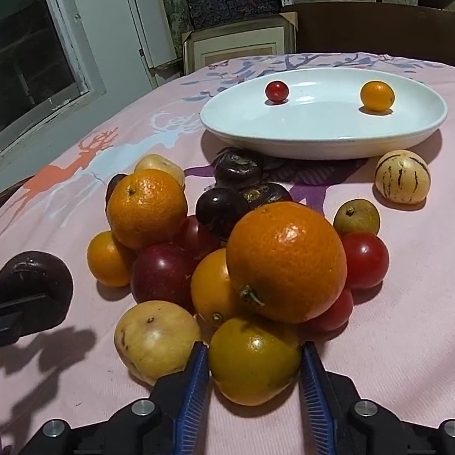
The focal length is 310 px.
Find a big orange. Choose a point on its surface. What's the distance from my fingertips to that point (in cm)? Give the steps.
Where the fingertips would meet: at (257, 357), depth: about 12.9 cm
Big orange: at (286, 261), depth: about 9.2 cm
Forward = object depth - fingertip depth = 9.2 - 12.9 = -3.7 cm
Right of the fingertips: about 0.8 cm
Down from the fingertips: about -4.0 cm
Total distance = sqrt(forward^2 + right^2 + down^2) = sqrt((-3.7)^2 + 0.8^2 + (-4.0)^2) = 5.5 cm
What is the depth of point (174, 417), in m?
0.076
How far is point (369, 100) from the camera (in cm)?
26.5
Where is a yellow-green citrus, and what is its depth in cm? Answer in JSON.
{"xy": [254, 360], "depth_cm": 10.6}
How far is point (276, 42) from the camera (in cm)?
110.9
